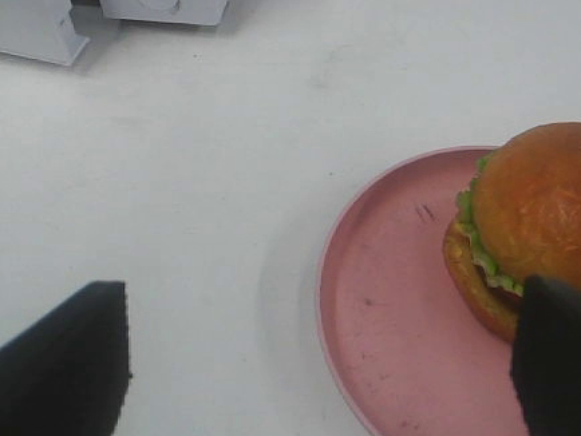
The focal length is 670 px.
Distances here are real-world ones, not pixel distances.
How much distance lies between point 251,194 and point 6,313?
15.7 centimetres

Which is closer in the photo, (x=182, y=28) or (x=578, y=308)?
(x=578, y=308)

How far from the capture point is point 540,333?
0.361 feet

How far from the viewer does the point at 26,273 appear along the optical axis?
1.348 feet

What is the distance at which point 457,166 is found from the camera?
42.1cm

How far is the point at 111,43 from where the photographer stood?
0.533 meters

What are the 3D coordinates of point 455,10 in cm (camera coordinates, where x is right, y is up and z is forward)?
(14.1, 17.8, 55.4)

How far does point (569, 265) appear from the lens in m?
0.308

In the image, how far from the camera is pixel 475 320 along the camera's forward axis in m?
0.379

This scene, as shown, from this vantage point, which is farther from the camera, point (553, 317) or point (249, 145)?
point (249, 145)

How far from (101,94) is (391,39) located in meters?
0.232

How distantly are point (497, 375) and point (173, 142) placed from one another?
25.9cm

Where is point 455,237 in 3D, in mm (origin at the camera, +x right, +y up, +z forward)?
(94, -11, 378)

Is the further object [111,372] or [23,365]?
[111,372]

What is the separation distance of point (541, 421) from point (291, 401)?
0.851 ft

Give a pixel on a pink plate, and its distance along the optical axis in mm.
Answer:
(387, 313), 382 mm

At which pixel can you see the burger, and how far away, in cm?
(578, 215), 30.6 cm

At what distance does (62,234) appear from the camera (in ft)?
1.400

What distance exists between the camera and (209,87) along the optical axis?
0.501 metres
